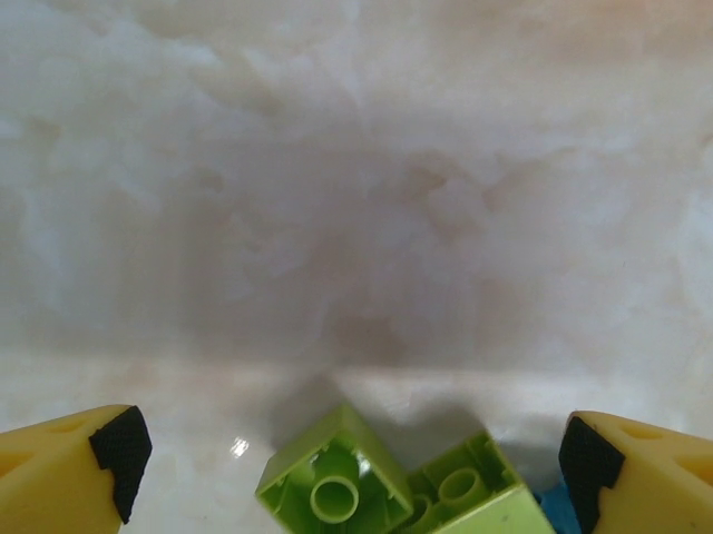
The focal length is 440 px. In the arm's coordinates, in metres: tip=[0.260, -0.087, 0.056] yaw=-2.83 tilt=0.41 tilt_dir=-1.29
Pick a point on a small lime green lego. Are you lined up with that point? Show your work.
Small lime green lego: pixel (335, 481)
Going straight down, the gripper lands at: (350, 370)
Error right in the image ≈ -0.004 m
Error up in the image ≈ -0.028 m
Image right, in the arm's axes = (cos(yaw), sin(yaw)) = (cos(-2.83), sin(-2.83)) = (-0.952, -0.307)
Image up, in the arm's axes = (-sin(yaw), cos(yaw)) = (0.307, -0.952)
Move = error right × image right + error up × image up = -0.004 × (-0.952, -0.307) + (-0.028) × (0.307, -0.952) = (-0.005, 0.028) m
Goal = tip + move = (0.260, -0.087) + (-0.005, 0.028) = (0.255, -0.059) m
Distance to move = √((-0.005)² + 0.028²) = 0.028 m
Lined up (within 0.02 m)? 0.028 ≥ 0.02, so no
